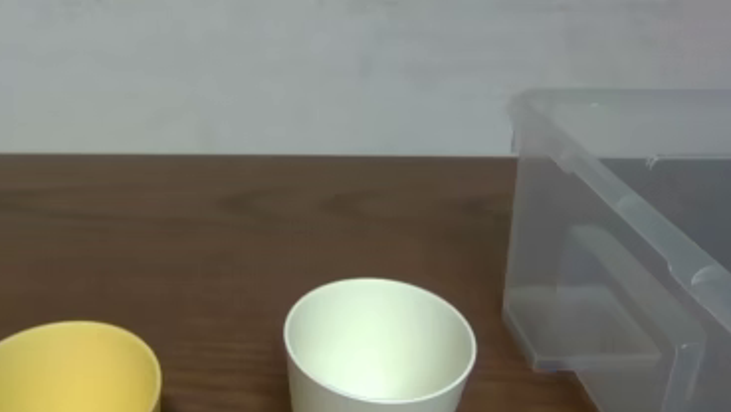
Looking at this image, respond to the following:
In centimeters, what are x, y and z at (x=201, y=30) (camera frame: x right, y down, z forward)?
(-14.4, -15.3, 55.8)

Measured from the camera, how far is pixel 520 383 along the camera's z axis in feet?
1.19

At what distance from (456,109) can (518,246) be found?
25.9 cm

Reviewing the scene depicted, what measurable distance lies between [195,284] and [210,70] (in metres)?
0.24

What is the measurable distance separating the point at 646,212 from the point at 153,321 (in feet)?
0.89

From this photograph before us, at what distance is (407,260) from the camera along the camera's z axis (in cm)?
46.8

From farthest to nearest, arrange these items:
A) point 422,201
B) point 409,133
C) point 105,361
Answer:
point 409,133
point 422,201
point 105,361

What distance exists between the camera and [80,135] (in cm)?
59.0

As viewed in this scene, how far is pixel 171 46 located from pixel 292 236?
216 millimetres

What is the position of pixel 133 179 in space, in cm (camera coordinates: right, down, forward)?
(-20.6, -2.4, 55.3)

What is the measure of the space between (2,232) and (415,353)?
344mm

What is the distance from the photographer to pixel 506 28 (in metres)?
0.59

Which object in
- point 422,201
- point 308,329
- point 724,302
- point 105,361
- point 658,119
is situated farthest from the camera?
point 422,201

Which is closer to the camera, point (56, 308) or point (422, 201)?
point (56, 308)

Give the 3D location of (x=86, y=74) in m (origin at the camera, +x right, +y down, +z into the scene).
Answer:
(-0.254, -0.120, 0.564)

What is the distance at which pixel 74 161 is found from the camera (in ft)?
1.90

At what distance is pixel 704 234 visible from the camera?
0.42 meters

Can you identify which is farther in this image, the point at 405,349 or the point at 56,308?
the point at 56,308

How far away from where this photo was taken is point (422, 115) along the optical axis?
0.62 metres

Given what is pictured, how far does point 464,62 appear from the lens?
0.60m

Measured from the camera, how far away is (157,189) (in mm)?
540

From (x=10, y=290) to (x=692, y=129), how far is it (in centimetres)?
42.4

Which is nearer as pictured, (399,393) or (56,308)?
(399,393)
